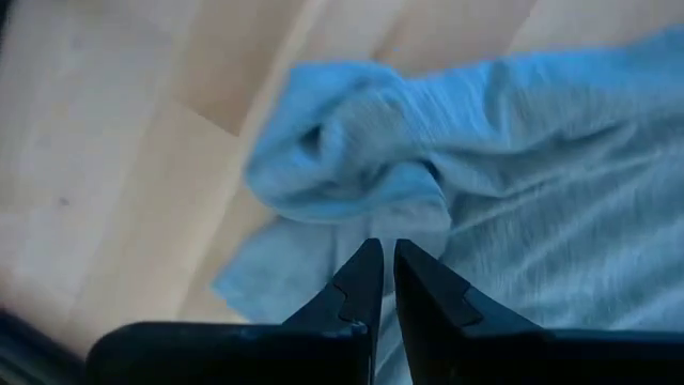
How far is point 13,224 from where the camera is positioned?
0.22m

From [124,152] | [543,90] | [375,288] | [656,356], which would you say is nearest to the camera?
[656,356]

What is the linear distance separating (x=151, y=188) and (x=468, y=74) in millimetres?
181

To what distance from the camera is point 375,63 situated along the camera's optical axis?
0.17 m

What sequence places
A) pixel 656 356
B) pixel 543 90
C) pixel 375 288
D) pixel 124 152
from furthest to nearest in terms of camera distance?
1. pixel 124 152
2. pixel 543 90
3. pixel 375 288
4. pixel 656 356

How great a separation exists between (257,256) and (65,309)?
0.470ft

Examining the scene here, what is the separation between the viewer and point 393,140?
15.9 centimetres

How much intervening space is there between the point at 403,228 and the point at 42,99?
0.22 meters

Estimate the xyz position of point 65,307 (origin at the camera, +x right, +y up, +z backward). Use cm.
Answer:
(-18.3, -7.3, -22.5)

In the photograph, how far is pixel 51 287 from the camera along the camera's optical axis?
8.79 inches

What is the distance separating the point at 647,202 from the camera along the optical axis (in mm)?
153

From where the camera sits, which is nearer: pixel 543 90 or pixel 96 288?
pixel 543 90

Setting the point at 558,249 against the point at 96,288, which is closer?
the point at 558,249

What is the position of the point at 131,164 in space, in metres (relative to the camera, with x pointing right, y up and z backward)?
(-0.123, 0.018, -0.198)

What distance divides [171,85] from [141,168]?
2.02 inches

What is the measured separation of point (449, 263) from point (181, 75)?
17.0 centimetres

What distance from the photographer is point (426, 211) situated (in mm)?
164

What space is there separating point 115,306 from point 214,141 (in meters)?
0.13

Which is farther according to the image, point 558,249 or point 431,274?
point 558,249

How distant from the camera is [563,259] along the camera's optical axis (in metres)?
0.16

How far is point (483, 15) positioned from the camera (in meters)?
0.16

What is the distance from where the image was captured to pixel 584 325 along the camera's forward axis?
0.550 ft

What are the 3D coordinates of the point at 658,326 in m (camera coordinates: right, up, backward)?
(0.150, -0.062, -0.164)
